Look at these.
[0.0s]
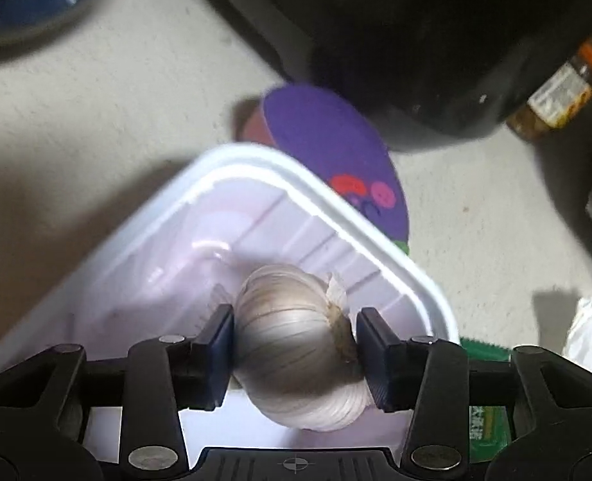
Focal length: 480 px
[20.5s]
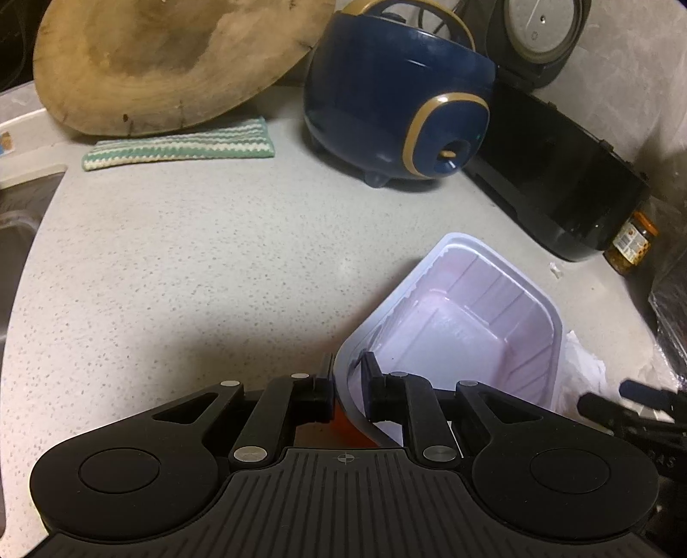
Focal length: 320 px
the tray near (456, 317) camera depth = 24 centimeters
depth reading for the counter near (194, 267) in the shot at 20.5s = 22 centimeters
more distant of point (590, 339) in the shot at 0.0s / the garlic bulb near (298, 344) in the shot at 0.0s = Point (590, 339) in the shot at 0.0s
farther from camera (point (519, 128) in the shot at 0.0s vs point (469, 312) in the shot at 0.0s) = Point (519, 128) in the shot at 0.0s
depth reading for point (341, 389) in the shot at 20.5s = 12 centimeters
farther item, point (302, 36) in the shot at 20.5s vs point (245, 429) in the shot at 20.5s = Point (302, 36) in the shot at 20.5s
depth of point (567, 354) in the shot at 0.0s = 27 centimeters
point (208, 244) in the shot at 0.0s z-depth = 21 centimeters
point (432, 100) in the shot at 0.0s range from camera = 25 centimeters
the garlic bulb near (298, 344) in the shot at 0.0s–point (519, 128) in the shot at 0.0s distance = 39 centimeters
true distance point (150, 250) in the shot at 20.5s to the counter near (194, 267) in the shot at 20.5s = 4 centimeters
